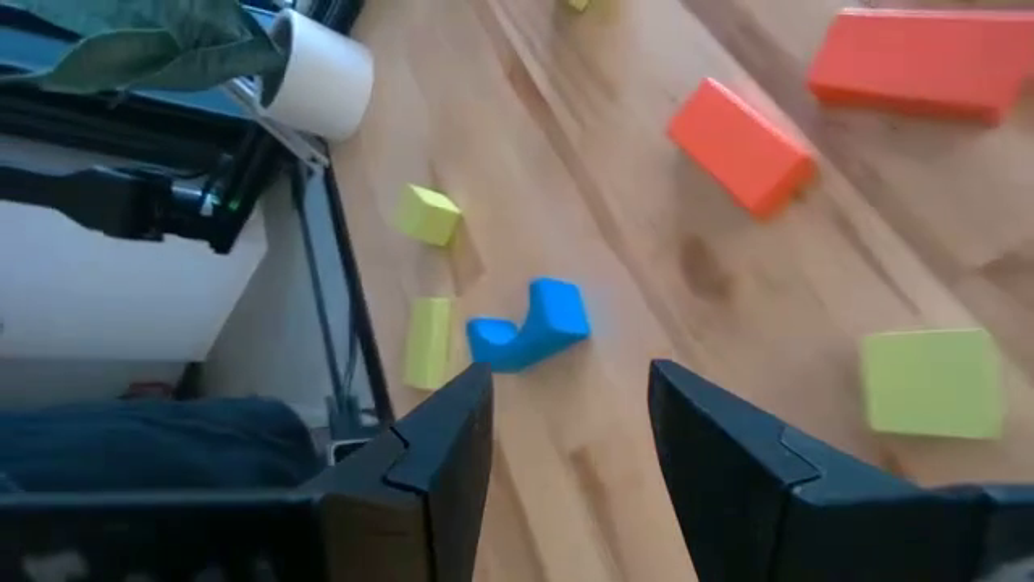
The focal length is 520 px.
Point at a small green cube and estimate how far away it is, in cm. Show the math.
Position in the image: (931, 380)
Edge pixels: (932, 332), (932, 435)
Apparent span = 435 - 332 = 103 px
True span ~ 3.4 cm
Distance from the camera = focal length * true span / apparent span = 520 * 3.4 / 103 = 17.2 cm
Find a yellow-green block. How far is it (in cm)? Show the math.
Position in the image: (428, 212)
Edge pixels: (400, 204), (454, 226)
Apparent span = sqrt((454 - 400)**2 + (226 - 204)**2) = 58 px
True span ~ 4.0 cm
Distance from the camera = focal length * true span / apparent span = 520 * 4.0 / 58 = 35.9 cm
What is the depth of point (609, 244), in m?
0.272
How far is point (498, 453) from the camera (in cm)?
30.9
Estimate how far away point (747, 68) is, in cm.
23.2
